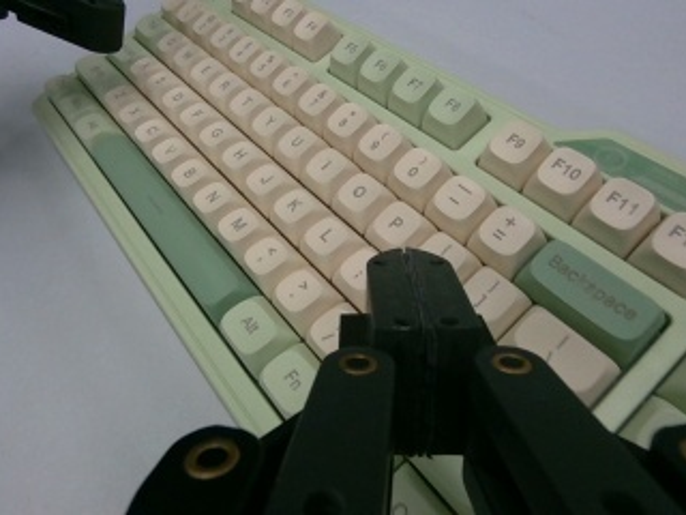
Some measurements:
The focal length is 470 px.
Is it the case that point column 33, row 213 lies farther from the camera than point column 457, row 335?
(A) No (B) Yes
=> B
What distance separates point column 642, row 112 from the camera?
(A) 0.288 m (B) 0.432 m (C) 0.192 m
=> C
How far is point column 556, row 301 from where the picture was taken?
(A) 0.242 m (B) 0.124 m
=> B
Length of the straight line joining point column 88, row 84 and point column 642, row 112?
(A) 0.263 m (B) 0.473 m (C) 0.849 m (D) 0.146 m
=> A
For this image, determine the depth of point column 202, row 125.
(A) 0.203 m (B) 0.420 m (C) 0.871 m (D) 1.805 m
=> A
